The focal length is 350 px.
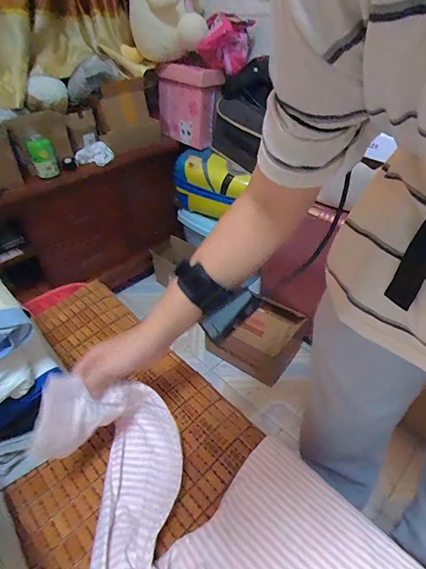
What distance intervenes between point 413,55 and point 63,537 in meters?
0.562

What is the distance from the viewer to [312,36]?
0.217m

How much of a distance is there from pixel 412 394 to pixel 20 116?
1.178 metres

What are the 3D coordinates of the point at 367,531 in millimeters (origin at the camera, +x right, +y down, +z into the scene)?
(183, 293, 421)

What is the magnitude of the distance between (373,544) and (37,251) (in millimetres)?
1251

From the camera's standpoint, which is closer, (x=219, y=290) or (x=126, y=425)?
(x=219, y=290)

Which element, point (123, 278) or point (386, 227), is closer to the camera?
point (386, 227)

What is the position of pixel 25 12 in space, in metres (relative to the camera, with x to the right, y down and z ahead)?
(-0.547, -0.793, 1.034)

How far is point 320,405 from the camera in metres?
0.578

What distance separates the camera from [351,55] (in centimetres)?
21.7

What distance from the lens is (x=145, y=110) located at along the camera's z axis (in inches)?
48.78

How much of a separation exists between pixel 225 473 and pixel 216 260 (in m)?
0.285

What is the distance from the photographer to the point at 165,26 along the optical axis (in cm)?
110.6

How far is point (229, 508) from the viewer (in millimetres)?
426

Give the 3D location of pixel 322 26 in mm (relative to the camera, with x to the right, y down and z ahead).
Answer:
(65, -152, 209)

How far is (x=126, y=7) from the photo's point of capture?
116.8 cm

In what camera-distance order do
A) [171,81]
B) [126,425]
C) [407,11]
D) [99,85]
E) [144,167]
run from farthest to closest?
[144,167], [171,81], [99,85], [126,425], [407,11]

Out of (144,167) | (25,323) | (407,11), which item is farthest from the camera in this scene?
(144,167)

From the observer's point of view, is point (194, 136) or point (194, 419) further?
point (194, 136)

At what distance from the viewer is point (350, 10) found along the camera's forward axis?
19.5cm

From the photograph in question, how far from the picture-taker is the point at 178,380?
584mm

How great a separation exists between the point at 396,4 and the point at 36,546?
0.585 meters

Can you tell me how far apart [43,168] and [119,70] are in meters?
0.395
